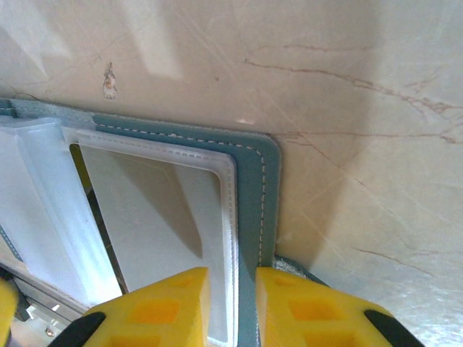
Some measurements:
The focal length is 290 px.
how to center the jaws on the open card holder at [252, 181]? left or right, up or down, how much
right: 0.2 in / up: 1.5 in
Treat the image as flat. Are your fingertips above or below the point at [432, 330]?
above
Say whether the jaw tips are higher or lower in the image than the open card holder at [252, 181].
lower
